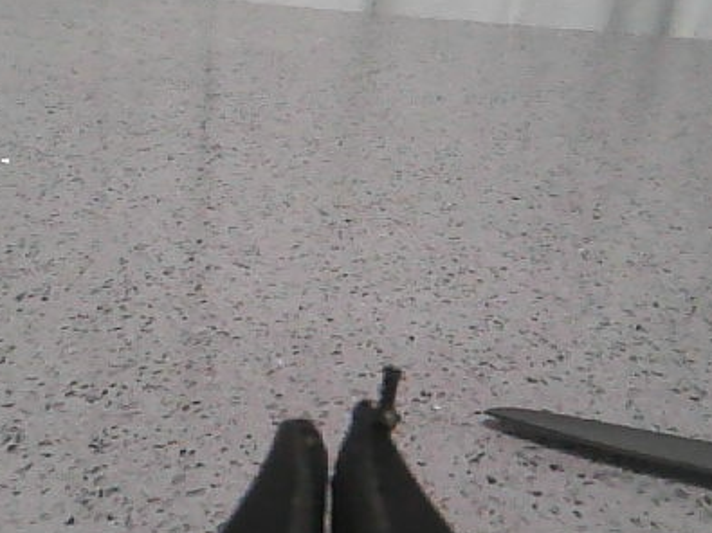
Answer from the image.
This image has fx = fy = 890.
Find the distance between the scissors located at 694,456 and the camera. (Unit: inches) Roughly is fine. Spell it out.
nine inches
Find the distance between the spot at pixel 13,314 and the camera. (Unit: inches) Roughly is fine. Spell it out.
ten inches
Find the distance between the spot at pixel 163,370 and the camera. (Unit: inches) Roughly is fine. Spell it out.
ten inches
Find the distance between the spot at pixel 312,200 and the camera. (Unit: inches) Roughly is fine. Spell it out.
thirteen inches
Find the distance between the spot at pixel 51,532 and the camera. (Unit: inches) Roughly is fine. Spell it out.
eight inches
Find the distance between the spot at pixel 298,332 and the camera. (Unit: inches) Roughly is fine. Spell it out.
ten inches
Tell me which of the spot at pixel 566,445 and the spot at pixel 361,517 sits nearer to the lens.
the spot at pixel 361,517
